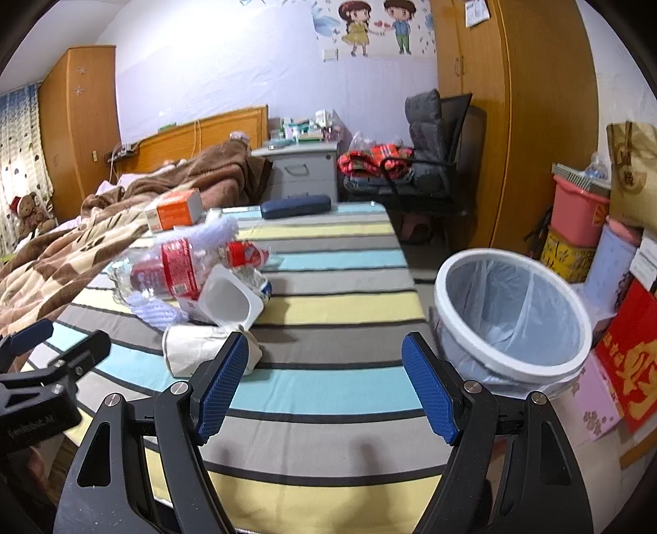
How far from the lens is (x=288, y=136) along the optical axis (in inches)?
51.63

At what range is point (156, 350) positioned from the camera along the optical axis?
0.224 metres

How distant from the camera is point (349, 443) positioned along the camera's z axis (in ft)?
0.491

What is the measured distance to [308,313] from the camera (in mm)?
269

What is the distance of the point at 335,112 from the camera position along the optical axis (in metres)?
1.294

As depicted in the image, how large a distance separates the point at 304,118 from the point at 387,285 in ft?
4.635

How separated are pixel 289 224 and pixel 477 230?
814 millimetres

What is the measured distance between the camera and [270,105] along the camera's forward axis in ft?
4.262

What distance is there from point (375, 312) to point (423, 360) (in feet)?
0.578

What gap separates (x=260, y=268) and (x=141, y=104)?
2.106 m

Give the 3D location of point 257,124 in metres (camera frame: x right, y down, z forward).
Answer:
(-0.380, -0.874, 1.276)

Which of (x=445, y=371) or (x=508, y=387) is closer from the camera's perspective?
(x=445, y=371)

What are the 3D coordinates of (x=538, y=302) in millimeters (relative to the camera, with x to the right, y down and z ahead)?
(344, 47, 289)

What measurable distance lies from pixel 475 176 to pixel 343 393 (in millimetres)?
1026

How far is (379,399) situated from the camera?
0.179 m

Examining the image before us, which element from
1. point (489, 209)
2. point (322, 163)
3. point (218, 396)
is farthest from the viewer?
point (322, 163)

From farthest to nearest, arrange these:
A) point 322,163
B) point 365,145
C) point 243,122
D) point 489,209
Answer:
point 243,122, point 365,145, point 322,163, point 489,209

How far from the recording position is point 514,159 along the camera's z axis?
602 millimetres

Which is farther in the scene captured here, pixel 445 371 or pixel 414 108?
pixel 414 108

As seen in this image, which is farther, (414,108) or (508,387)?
(414,108)

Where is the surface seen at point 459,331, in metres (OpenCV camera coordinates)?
(0.134, 0.057, 0.215)

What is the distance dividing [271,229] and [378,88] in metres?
1.306

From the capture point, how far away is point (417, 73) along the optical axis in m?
1.079
